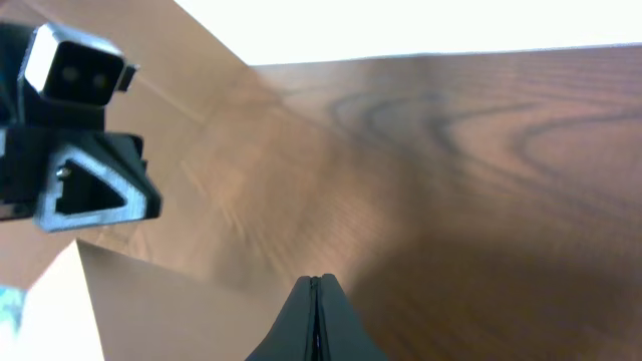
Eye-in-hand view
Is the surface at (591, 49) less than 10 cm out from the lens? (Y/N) N.
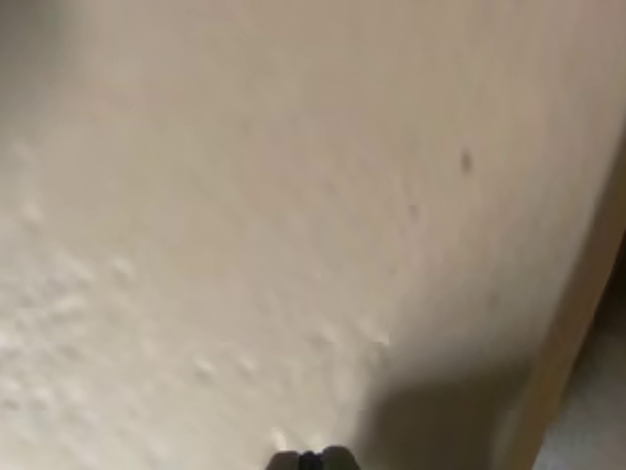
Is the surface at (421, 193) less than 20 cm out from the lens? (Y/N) Y.
